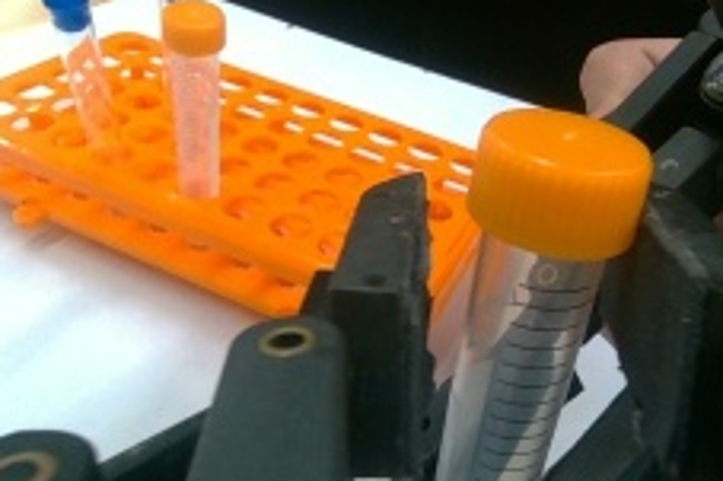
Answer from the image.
[request] Of the two upright gridlines in a rule-of-thirds overlay, which one, left or right, is closer to the orange-capped tube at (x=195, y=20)?
[reply] left
[request] From the camera's view, which side of the orange-capped tube should I push, left or right, to slide it toward the orange screw cap at (x=562, y=183)?
[reply] left
[request] Towing the orange-capped tube and the orange screw cap at (x=562, y=183) away from the lens together, is the orange-capped tube the trailing one?
[reply] no
[request] Does a leftward nudge carry the orange screw cap at (x=562, y=183) away from the centre or toward the centre of the image?
[reply] toward the centre
[request] If the photo were flipped upside down, which of the orange screw cap at (x=562, y=183) or the orange-capped tube would end up nearer the bottom edge?
[reply] the orange-capped tube
[request] If this photo were mirrored side-to-side, on which side of centre would the orange rack at (x=246, y=243) be: right or left?
[reply] right
